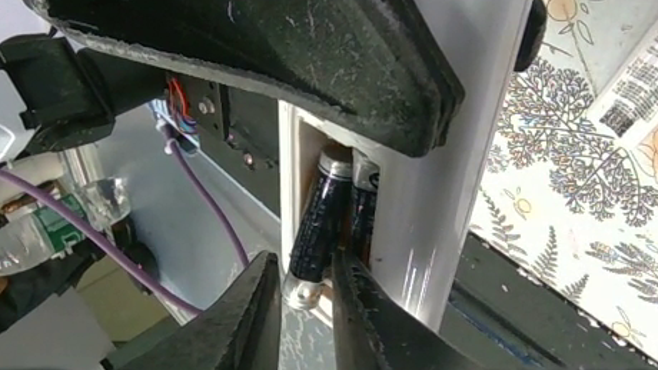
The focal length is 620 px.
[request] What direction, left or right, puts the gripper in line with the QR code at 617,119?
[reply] Right
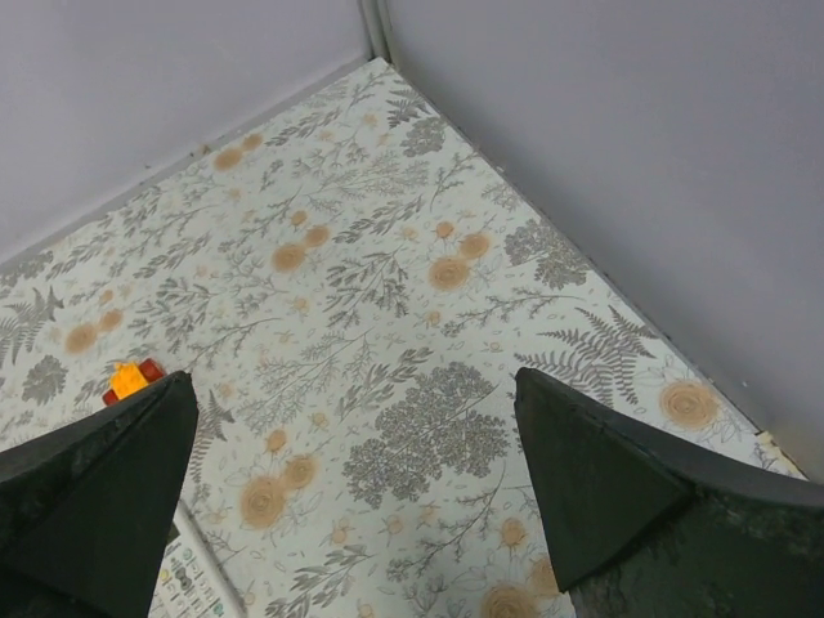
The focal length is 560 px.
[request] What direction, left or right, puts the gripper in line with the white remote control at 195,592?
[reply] Left
